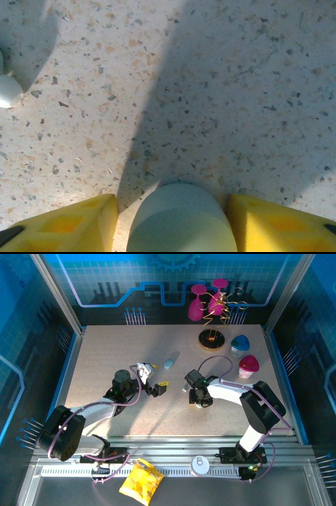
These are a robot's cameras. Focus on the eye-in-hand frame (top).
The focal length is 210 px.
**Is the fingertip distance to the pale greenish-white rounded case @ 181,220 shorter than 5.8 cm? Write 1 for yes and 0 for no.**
1

